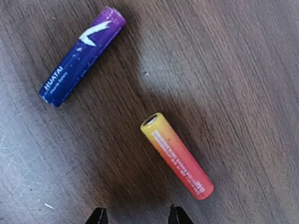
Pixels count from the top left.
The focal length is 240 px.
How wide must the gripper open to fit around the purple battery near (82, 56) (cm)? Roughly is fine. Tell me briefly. About 1 cm across.
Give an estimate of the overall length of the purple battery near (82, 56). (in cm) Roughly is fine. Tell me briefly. Estimated 4 cm.
